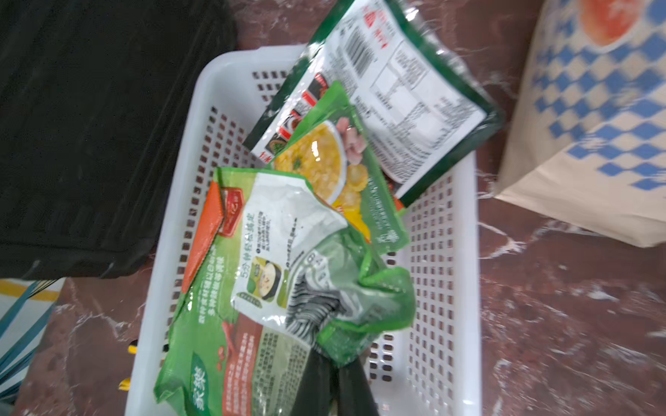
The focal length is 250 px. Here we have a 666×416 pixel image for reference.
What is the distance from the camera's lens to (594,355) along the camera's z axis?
25.6cm

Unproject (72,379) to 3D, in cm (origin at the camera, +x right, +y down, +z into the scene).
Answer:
(-33.5, 20.7, 31.9)

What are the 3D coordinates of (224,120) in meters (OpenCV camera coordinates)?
(-0.121, -0.091, 0.279)

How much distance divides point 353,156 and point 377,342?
0.637ft

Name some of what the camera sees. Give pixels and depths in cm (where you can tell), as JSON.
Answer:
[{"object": "white perforated basket", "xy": [451, 257], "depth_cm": 20.7}, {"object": "yellow corn-printed packet", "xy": [323, 160], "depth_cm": 23.5}, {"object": "green condiment packet", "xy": [269, 257]}]

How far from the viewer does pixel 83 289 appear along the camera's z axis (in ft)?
1.123

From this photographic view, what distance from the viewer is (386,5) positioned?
7.23 inches

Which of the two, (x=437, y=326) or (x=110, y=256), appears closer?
(x=437, y=326)

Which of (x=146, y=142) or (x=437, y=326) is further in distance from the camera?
(x=146, y=142)

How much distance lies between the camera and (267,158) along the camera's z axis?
294 millimetres

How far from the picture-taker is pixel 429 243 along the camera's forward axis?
24.2 centimetres

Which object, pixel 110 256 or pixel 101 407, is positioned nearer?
pixel 110 256

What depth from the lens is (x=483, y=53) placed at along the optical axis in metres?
0.339

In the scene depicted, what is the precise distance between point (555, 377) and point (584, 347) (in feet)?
0.136

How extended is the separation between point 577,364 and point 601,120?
0.763ft

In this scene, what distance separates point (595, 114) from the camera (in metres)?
0.172

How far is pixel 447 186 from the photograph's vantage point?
22.3cm

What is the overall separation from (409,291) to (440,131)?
15.5 cm
